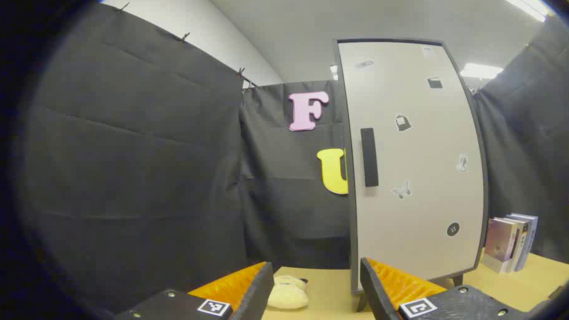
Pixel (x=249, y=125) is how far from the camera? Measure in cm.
Somewhere near 140.8 cm.
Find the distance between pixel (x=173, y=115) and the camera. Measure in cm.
The depth is 90.4 cm.
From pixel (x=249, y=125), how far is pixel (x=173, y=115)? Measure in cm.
Close to 60.5 cm.
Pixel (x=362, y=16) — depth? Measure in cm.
Roughly 180.0 cm from the viewpoint.
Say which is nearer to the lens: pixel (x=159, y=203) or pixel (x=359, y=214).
Pixel (x=359, y=214) is the nearer one.
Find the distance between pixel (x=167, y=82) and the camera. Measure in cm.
The depth is 86.8 cm.
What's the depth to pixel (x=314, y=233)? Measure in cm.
106.9 cm or so.
